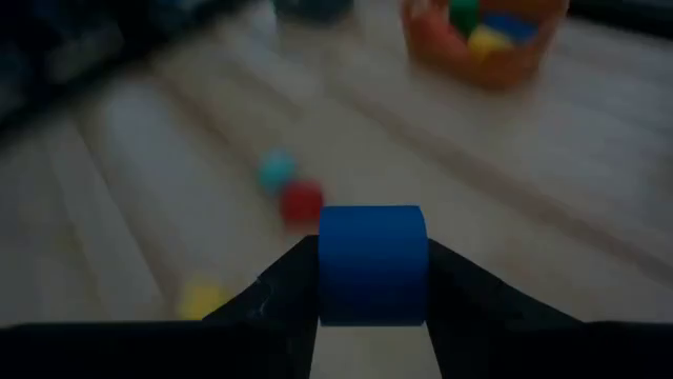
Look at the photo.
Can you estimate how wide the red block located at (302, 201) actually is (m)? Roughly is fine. 0.04 meters
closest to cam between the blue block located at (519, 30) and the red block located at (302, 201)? the red block
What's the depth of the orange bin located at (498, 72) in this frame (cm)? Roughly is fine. 34 centimeters
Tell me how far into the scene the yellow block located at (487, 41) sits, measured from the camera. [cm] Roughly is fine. 36 centimeters
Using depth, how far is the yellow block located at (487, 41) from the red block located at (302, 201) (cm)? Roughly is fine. 26 centimeters
